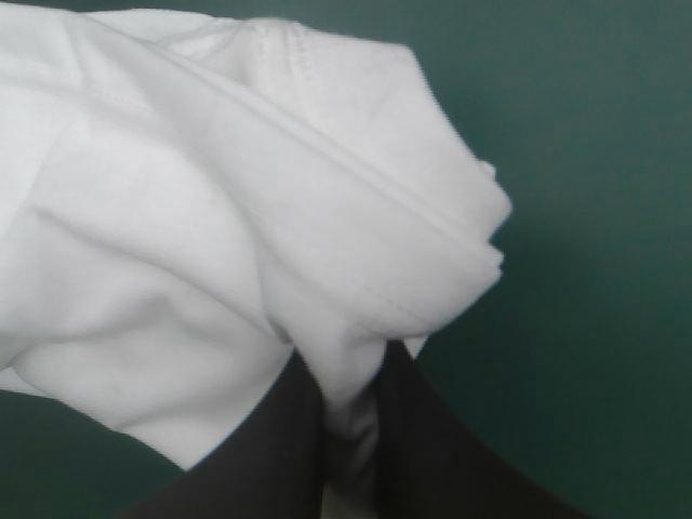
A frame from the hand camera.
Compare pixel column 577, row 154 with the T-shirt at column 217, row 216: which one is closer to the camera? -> T-shirt at column 217, row 216
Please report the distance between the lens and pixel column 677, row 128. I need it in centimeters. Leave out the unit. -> 15.4
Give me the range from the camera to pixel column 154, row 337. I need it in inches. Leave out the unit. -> 4.7
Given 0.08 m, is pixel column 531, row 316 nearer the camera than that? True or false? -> false
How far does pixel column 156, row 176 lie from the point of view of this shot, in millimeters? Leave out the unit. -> 106
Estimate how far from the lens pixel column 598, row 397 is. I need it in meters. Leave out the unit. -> 0.177
